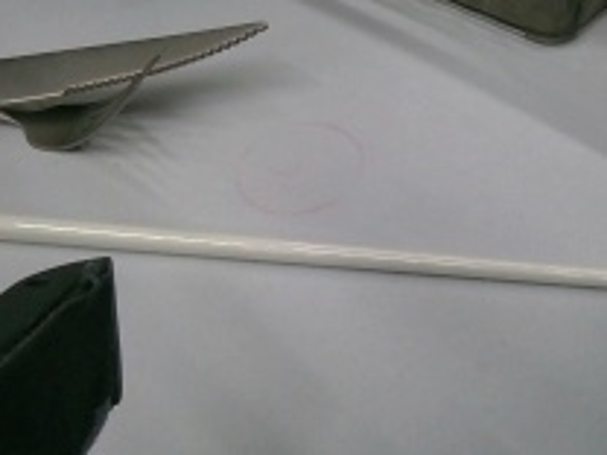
Input: i need the depth for the point at (x=573, y=296)
No need to be exact.
Output: 15 centimetres
Input: What's the depth of the point at (x=401, y=68) in this frame? No need to be exact.
Output: 22 centimetres
Input: How far would I have to move to get from the point at (x=573, y=296) to the point at (x=313, y=123) in a straight line? No need to be exact.
Output: 10 centimetres
Input: The point at (x=27, y=401) and the point at (x=313, y=123): which is further from the camera?
Output: the point at (x=313, y=123)
Input: how much farther is the point at (x=590, y=191) compared to the point at (x=427, y=403)
No need to be exact.
Output: 3 centimetres
